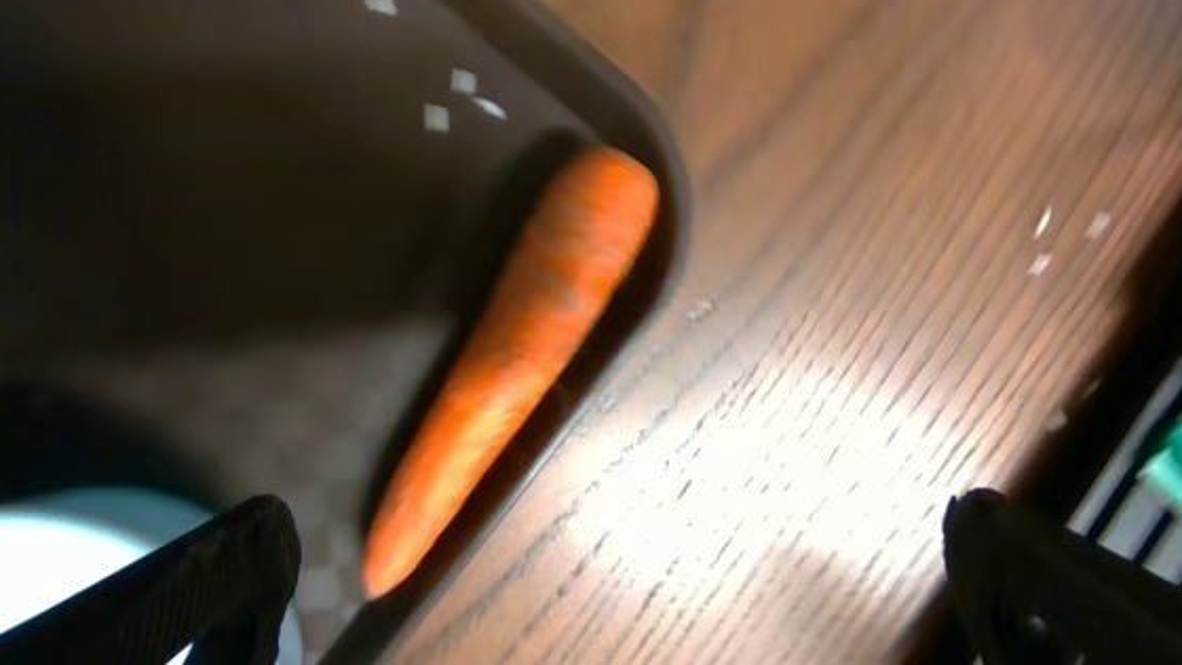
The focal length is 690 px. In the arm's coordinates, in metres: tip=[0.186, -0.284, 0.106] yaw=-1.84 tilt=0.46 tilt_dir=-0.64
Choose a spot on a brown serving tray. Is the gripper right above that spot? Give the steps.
Brown serving tray: pixel (241, 235)
Where the gripper would land: (557, 396)
Error right in the picture ~ -0.087 m
Error up in the picture ~ 0.044 m
Picture right, in the arm's axes = (cos(yaw), sin(yaw)) = (cos(-1.84), sin(-1.84)) = (-0.266, -0.964)
Picture up, in the arm's axes = (-sin(yaw), cos(yaw)) = (0.964, -0.266)
Move = error right * picture right + error up * picture up = -0.087 * (-0.266, -0.964) + 0.044 * (0.964, -0.266) = (0.066, 0.072) m
New position = tip + move = (0.186, -0.284) + (0.066, 0.072) = (0.252, -0.212) m
Distance to move = sqrt(0.066**2 + 0.072**2) = 0.098 m
Lined up (within 0.02 m)? 0.098 >= 0.02, so no
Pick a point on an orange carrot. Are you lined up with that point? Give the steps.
Orange carrot: pixel (587, 224)
Where the gripper would land: (557, 396)
Error right in the picture ~ 0.006 m
Error up in the picture ~ 0.047 m
Picture right, in the arm's axes = (cos(yaw), sin(yaw)) = (cos(-1.84), sin(-1.84)) = (-0.266, -0.964)
Picture up, in the arm's axes = (-sin(yaw), cos(yaw)) = (0.964, -0.266)
Move = error right * picture right + error up * picture up = 0.006 * (-0.266, -0.964) + 0.047 * (0.964, -0.266) = (0.044, -0.018) m
New position = tip + move = (0.186, -0.284) + (0.044, -0.018) = (0.230, -0.302) m
Distance to move = sqrt(0.044**2 + (-0.018)**2) = 0.048 m
Lined up (within 0.02 m)? 0.048 >= 0.02, so no
